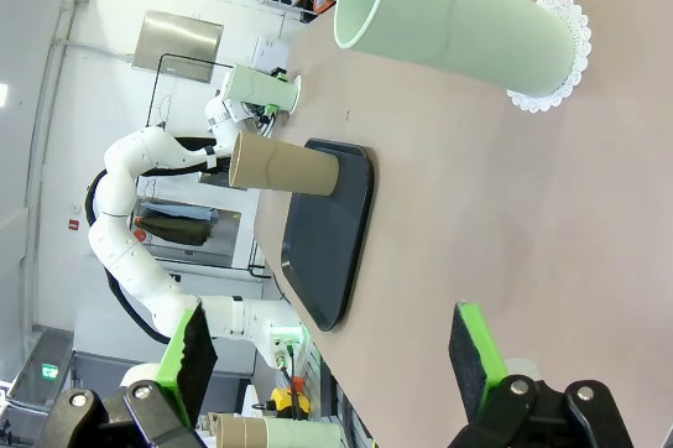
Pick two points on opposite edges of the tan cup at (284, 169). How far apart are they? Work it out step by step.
True size ~ 6.8 cm
Edge pixels: (281, 189), (288, 144)
Apparent size = sqrt((288 - 281)**2 + (189 - 144)**2) = 46 px
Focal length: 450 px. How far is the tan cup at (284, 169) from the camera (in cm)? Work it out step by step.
Depth = focal length * true size / apparent size = 450 * 6.8 / 46 = 66.5 cm
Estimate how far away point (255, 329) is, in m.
1.089
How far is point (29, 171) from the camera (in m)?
3.571
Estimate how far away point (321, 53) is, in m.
0.918
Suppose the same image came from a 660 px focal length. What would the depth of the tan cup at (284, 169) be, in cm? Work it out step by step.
Depth = focal length * true size / apparent size = 660 * 6.8 / 46 = 97.6 cm
